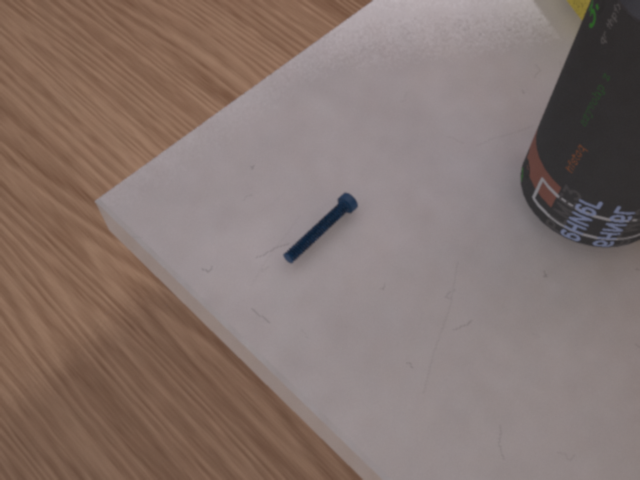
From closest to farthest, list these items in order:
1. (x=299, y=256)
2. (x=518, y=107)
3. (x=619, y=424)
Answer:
(x=619, y=424) → (x=299, y=256) → (x=518, y=107)

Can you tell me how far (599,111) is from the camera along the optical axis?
0.247 metres

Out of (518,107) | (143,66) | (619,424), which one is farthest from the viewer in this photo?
(143,66)

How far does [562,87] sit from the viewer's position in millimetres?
265

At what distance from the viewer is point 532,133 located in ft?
1.122

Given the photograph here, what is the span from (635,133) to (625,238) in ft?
0.228

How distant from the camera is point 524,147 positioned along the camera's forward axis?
0.337 m

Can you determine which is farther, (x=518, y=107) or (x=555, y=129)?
(x=518, y=107)

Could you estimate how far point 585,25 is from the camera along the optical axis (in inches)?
9.58

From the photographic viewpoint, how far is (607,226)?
0.289 meters

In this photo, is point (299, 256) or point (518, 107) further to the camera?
point (518, 107)

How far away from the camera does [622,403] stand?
0.889 feet

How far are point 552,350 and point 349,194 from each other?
110mm

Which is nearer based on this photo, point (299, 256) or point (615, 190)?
point (615, 190)

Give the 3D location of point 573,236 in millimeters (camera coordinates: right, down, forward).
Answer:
(112, -2, 302)

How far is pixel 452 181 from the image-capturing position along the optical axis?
0.327 m

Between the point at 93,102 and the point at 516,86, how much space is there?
0.992 m

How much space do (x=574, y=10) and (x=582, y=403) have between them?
0.228 metres

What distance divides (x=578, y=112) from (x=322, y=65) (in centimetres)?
15.2

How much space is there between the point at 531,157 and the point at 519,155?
3.1 cm

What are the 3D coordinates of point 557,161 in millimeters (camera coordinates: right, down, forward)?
(97, -32, 280)

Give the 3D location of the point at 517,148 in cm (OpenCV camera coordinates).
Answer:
(9.7, -4.5, 33.7)

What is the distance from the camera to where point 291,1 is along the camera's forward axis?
1336mm
